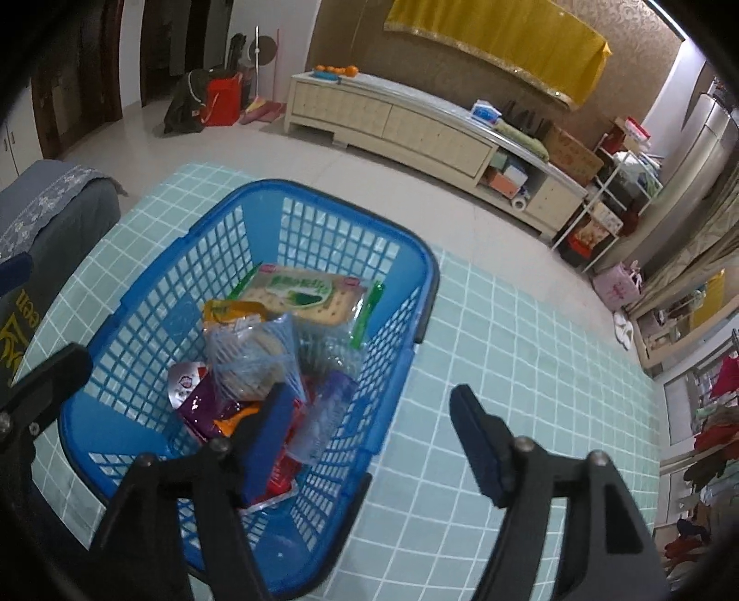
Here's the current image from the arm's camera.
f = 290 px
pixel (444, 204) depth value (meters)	1.293
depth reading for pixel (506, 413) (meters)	0.296
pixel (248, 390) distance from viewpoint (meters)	0.185
